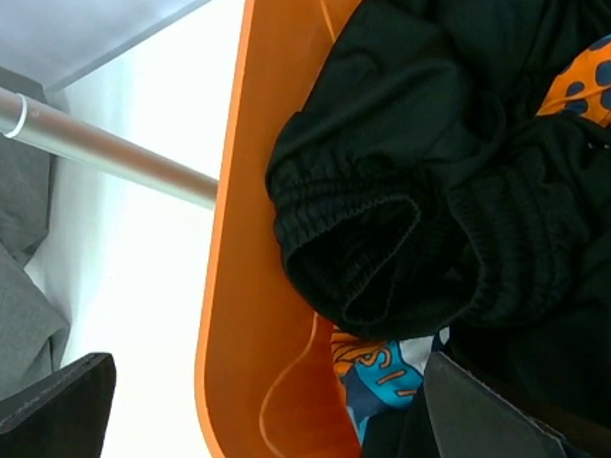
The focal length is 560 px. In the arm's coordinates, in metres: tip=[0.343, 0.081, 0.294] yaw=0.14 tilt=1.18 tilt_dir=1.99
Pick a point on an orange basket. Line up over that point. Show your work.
Orange basket: at (272, 416)
Where the gripper would land: (502, 392)
Gap right in the picture ≈ -0.111 m
Gap up in the picture ≈ -0.014 m
Picture right, in the arm's axes = (cos(yaw), sin(yaw)) = (cos(0.14), sin(0.14)) = (0.990, 0.140)
Picture up, in the arm's axes = (-sin(yaw), cos(yaw)) = (-0.140, 0.990)
Move = gap right * picture right + gap up * picture up = -0.111 * (0.990, 0.140) + (-0.014) * (-0.140, 0.990) = (-0.108, -0.029) m
New position = tip + move = (0.343, 0.081) + (-0.108, -0.029) = (0.235, 0.052) m
Distance to move = sqrt((-0.108)^2 + (-0.029)^2) = 0.112 m
Lined up before the move (within 0.02 m)? 0.112 >= 0.02, so no
